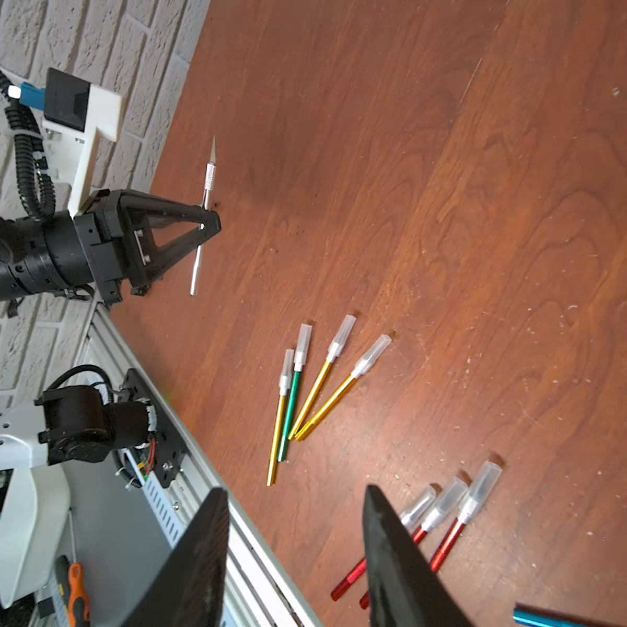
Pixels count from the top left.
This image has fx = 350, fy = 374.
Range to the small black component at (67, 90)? 24.5 cm
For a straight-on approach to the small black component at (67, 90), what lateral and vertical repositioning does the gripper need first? 16.1 cm to the left, 10.5 cm up
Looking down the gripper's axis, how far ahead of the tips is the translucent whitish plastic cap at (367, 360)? 20.9 cm
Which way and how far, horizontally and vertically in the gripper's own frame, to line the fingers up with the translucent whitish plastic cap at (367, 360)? 6.3 cm to the right, 9.8 cm down
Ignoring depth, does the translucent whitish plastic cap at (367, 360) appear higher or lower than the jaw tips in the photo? higher
